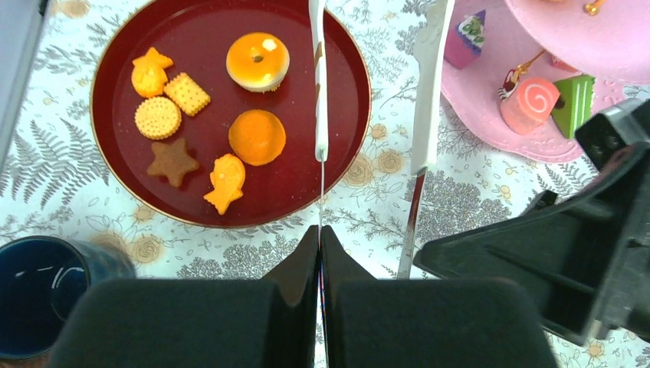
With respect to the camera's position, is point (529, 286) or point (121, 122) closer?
point (529, 286)

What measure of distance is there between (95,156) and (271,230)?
210mm

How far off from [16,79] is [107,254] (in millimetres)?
261

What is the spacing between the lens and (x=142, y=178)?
351 millimetres

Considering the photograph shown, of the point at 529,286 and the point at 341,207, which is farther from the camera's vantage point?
the point at 341,207

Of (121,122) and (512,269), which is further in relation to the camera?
(121,122)

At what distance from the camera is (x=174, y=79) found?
0.370 m

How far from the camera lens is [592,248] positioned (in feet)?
0.525

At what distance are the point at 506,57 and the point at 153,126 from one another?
43.9 centimetres

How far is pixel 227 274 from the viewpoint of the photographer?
1.116ft

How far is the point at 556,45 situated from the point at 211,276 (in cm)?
40.1

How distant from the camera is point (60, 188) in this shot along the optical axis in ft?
1.135

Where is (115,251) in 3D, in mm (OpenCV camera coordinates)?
(-208, 63, 322)

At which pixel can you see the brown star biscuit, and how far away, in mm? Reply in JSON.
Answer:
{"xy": [173, 161], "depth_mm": 340}

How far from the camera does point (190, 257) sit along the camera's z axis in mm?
341

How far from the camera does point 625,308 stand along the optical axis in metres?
0.159

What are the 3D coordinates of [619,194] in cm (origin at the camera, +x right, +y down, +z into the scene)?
(14.2, 0.3, 15.8)

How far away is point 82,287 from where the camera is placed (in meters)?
0.314

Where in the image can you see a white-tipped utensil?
[318, 84]
